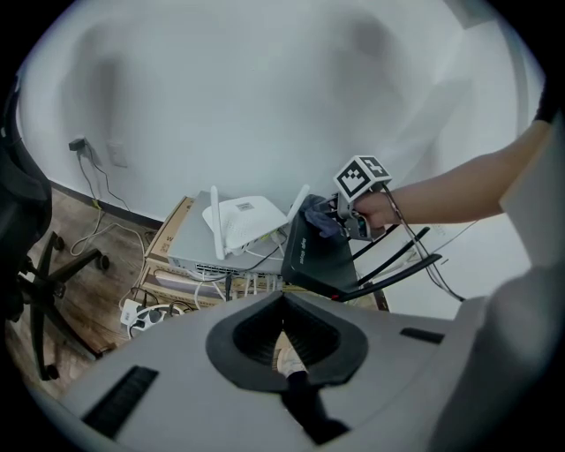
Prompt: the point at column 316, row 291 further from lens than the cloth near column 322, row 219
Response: no

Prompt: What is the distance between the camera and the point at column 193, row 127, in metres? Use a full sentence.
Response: The point at column 193, row 127 sits 0.265 metres from the camera.

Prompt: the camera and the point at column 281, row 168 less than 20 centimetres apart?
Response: no

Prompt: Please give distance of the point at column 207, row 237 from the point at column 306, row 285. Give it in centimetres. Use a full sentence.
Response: A straight line from the point at column 207, row 237 to the point at column 306, row 285 would be 21.4 centimetres long.

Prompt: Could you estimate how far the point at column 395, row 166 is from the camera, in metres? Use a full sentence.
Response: The z-distance from the camera to the point at column 395, row 166 is 0.358 metres.

